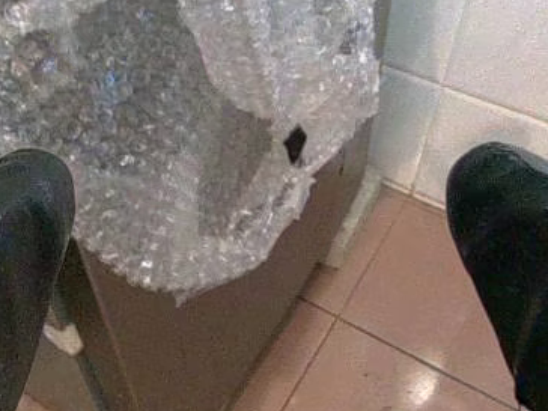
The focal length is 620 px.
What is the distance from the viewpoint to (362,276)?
3.420 feet

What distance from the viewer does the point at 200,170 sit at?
362mm

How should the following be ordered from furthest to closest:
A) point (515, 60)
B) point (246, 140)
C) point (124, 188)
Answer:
point (515, 60)
point (246, 140)
point (124, 188)

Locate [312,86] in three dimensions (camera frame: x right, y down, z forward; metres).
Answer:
(0.023, -0.071, 0.367)

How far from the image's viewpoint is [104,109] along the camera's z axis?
29.0 cm

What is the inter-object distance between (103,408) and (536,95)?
0.71 metres

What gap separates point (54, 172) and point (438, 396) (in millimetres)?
929

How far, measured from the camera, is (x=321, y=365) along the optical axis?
95.4 cm

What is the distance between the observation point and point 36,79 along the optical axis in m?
0.26

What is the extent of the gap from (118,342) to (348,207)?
0.62 metres

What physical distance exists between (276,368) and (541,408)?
898 mm

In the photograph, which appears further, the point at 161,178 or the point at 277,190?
the point at 277,190

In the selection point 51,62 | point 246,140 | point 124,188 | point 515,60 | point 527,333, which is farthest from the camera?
point 515,60

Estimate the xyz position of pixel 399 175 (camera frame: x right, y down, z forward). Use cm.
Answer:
(22.8, -5.6, 113.7)

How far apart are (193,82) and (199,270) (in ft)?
0.44

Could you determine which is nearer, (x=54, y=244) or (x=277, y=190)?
(x=54, y=244)

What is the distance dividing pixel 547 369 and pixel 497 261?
0.053 feet

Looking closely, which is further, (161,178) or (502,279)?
(161,178)

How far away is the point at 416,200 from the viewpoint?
1138 mm

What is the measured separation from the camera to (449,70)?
93.8 cm

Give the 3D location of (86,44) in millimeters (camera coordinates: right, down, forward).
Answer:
(-84, -72, 265)

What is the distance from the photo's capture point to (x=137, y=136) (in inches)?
12.27

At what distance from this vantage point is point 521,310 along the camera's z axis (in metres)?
0.08
